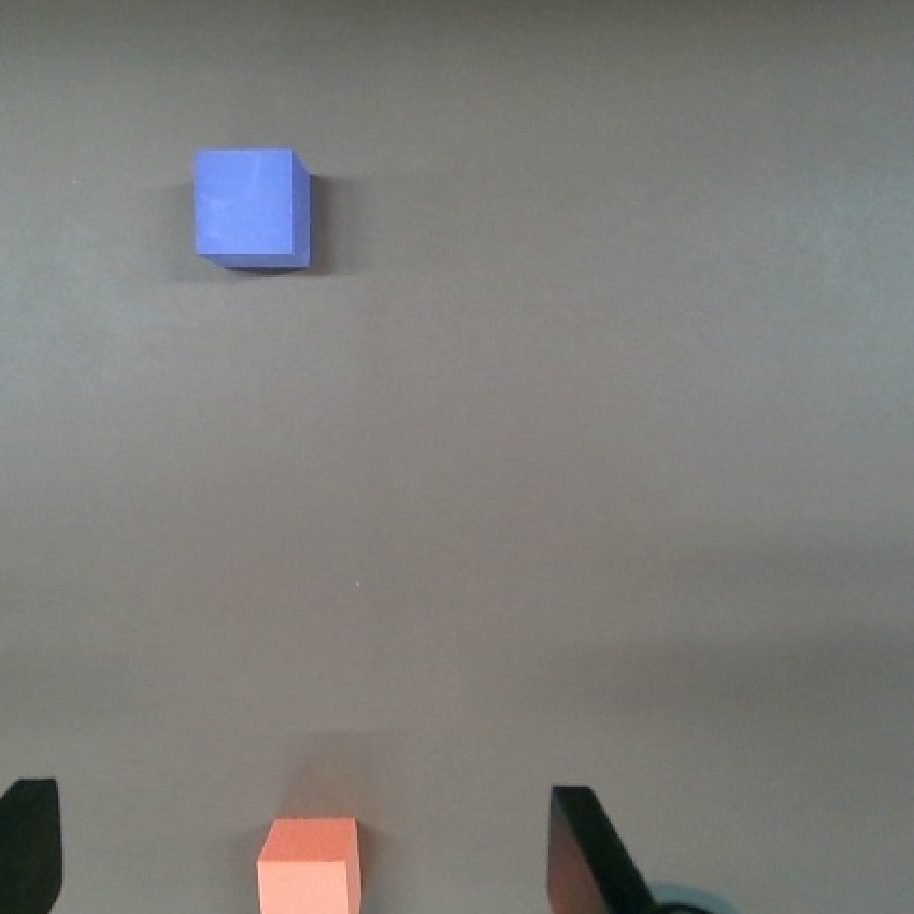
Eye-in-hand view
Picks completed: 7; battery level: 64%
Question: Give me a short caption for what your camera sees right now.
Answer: Two colored blocks on a gray surface

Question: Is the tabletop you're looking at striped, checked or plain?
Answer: Plain

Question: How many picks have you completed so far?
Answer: 7 picks

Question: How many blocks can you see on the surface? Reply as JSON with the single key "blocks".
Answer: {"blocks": 2}

Question: What offset, measured in the gripper's frame, separates the fingertips from the purple block seen at column 250, row 207?
Answer: Left 5.4 cm, then up 19.2 cm, then forward 35.1 cm

